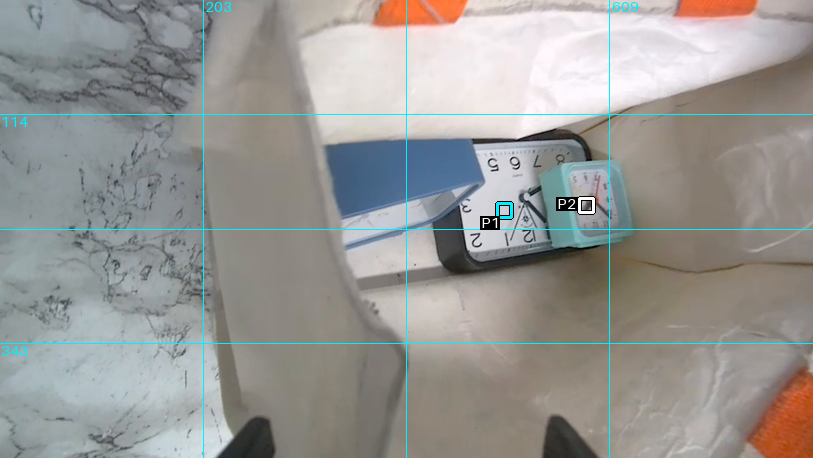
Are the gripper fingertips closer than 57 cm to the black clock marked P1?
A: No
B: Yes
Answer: B
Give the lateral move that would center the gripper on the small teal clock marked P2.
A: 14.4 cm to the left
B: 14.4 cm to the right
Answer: B
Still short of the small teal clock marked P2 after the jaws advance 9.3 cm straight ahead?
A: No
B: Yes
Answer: B
